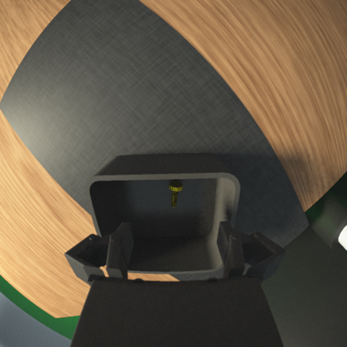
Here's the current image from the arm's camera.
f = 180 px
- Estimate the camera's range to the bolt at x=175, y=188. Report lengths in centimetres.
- About 17 centimetres
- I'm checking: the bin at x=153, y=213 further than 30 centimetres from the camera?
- No
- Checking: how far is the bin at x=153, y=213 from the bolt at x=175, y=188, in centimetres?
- About 5 centimetres
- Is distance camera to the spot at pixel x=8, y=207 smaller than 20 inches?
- Yes
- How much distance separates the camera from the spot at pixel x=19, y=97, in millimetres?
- About 148 millimetres
